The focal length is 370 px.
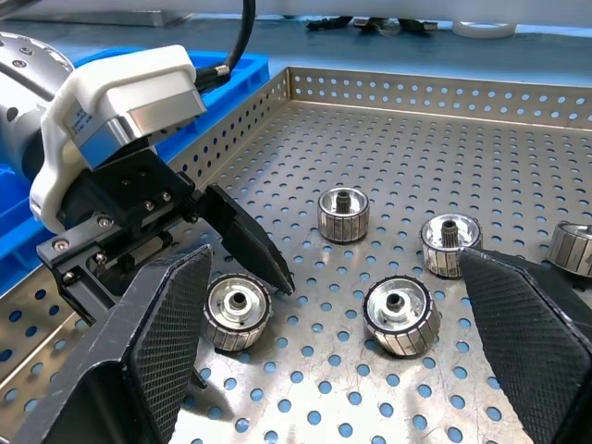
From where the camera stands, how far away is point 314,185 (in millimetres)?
310

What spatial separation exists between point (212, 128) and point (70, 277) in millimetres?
202

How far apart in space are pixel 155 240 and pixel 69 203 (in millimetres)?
45

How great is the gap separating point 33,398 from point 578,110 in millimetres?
475

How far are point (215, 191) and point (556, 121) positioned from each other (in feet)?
1.134

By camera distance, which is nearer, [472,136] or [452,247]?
[452,247]

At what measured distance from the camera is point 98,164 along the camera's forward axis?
0.132 m

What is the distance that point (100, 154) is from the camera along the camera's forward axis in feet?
0.420

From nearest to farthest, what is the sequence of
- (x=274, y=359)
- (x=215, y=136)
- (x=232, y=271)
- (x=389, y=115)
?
(x=274, y=359) < (x=232, y=271) < (x=215, y=136) < (x=389, y=115)

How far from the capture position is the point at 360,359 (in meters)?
0.192

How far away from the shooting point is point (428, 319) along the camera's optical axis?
0.577ft

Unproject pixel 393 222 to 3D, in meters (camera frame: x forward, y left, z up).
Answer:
(0.268, -0.077, 0.001)

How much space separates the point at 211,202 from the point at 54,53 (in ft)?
0.378

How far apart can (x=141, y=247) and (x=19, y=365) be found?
93 millimetres

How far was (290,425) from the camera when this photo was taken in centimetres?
17.0

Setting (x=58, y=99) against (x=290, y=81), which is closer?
(x=58, y=99)

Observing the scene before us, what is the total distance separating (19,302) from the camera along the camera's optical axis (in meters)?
0.186

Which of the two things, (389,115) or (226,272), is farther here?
(389,115)

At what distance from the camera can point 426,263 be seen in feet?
0.756

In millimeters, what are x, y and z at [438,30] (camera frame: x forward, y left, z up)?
(619, -258, 334)

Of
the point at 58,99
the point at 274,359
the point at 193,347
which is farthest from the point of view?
the point at 274,359

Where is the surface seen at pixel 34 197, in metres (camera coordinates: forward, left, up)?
(0.160, 0.113, 0.012)

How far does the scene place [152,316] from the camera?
0.220 ft
